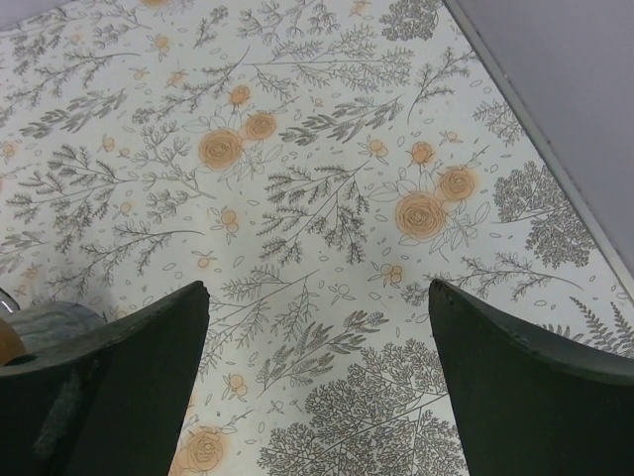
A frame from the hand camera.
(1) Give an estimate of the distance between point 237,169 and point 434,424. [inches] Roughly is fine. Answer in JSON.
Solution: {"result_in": 10}
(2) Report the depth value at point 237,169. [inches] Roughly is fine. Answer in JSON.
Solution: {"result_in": 13}
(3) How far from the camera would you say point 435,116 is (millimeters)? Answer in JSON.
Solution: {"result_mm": 335}
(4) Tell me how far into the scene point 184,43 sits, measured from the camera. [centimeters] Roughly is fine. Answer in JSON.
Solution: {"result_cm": 38}
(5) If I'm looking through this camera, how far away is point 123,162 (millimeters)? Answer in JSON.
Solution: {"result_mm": 350}
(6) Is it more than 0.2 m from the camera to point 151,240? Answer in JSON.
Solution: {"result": true}
